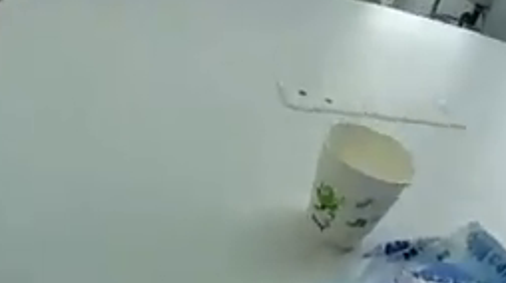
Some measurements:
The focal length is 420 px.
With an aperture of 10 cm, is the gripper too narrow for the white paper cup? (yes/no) No
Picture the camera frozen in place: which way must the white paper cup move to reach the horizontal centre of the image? Left
